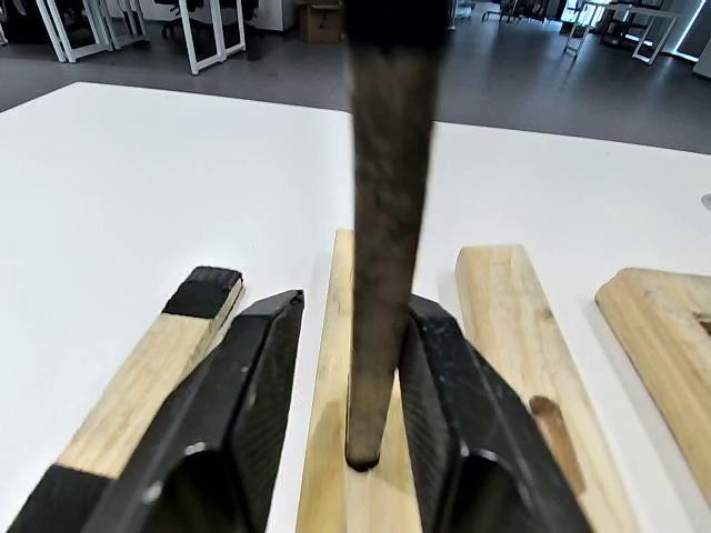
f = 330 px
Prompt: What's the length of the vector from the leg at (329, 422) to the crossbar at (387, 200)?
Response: About 8.8cm, straight-line.

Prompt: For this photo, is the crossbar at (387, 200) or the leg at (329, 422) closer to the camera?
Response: It looks like the crossbar is nearer.

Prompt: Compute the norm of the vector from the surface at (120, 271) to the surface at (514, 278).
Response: roughly 21.2cm

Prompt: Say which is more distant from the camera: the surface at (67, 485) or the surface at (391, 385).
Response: The surface at (67, 485) is further away.

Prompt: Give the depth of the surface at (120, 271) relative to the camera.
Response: It's roughly 18.8cm from the lens.

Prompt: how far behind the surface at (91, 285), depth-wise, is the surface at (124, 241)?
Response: Depth difference is 2.8cm.

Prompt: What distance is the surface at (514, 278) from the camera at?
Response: 17.0cm from the camera.

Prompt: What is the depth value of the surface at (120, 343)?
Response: Maybe 15.5cm.

